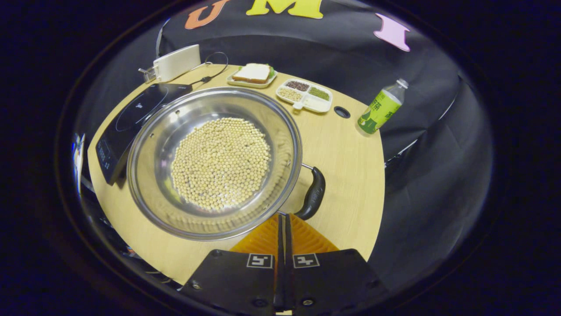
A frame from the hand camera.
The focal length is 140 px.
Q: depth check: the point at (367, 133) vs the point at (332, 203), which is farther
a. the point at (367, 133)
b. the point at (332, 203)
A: a
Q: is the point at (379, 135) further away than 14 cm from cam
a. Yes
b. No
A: a
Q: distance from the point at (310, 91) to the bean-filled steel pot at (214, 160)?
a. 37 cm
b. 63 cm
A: a
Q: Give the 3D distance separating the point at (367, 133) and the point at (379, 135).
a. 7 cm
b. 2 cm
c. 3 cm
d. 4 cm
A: a
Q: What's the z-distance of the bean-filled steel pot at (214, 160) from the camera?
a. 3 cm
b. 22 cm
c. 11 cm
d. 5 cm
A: b
